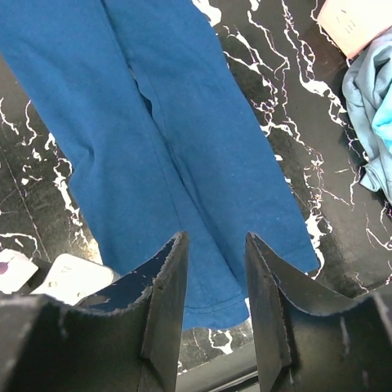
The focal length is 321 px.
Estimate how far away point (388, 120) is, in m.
0.306
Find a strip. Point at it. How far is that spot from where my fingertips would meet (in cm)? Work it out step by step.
Where the fingertips would meet: at (214, 241), depth ≈ 14.9 cm
Strip: at (158, 146), depth ≈ 32.1 cm
Forward = object depth - fingertip depth = 32.1 - 14.9 = 17.2 cm
Right of the fingertips ≈ -5.8 cm
Down from the fingertips ≈ -7.2 cm
Straight-line distance = sqrt(forward^2 + right^2 + down^2) = sqrt(17.2^2 + (-5.8)^2 + (-7.2)^2) = 19.5 cm
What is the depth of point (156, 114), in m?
0.323
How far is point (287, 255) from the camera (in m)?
0.335
